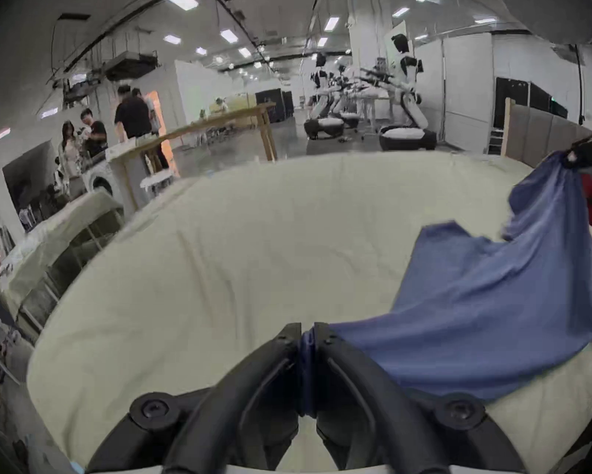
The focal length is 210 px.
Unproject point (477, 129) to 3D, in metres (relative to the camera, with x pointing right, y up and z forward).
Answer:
(2.335, 1.397, 1.776)

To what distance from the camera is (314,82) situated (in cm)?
293.9

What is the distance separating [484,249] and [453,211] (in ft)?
0.544

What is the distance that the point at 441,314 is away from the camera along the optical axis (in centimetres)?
22.6

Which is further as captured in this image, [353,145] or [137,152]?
[353,145]

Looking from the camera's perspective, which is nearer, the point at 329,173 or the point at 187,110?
the point at 329,173

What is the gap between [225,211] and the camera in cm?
59.5

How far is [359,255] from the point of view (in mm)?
364

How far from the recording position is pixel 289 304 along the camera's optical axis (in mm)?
303

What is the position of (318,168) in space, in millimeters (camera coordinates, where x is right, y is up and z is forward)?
(86, 270, 792)

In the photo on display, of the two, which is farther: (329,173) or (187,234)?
(329,173)

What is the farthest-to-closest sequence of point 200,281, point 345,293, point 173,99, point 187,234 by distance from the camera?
point 173,99
point 187,234
point 200,281
point 345,293

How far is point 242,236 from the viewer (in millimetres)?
473

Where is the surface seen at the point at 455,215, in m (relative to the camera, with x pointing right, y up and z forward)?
(0.387, 0.051, 0.413)

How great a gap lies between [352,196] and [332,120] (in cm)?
328.7

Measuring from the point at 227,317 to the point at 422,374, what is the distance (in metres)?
0.270

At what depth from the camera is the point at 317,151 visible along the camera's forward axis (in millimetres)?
2931

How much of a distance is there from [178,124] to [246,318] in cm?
716.9

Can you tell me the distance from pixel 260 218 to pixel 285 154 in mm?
2886

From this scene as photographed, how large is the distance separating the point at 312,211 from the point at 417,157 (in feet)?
2.151

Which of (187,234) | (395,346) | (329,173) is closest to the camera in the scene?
(395,346)

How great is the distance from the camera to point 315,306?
11.56 inches

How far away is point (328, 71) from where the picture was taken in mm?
2784
